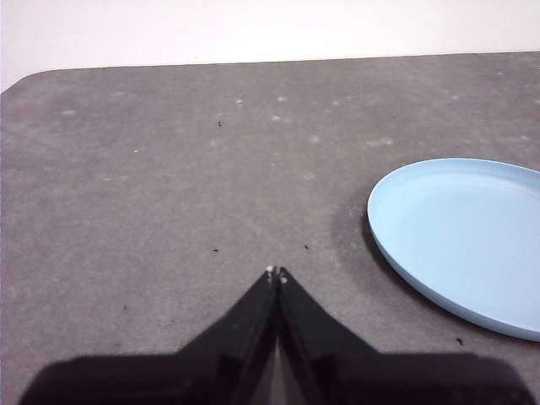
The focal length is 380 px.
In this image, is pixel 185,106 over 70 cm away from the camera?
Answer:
No.
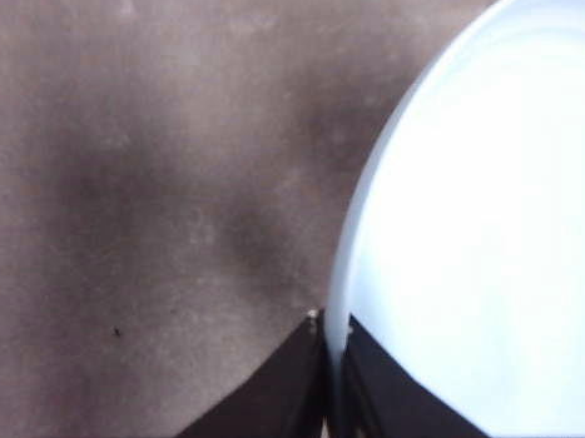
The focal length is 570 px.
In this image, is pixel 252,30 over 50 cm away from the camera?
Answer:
No.
